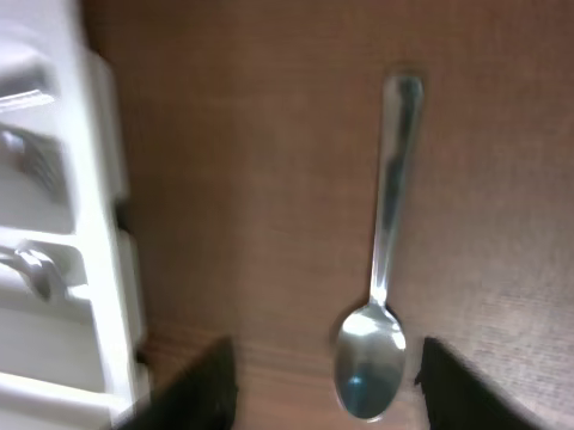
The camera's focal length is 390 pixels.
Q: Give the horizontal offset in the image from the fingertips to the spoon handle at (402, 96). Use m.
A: right 0.037 m
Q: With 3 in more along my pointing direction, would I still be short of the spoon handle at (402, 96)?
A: yes
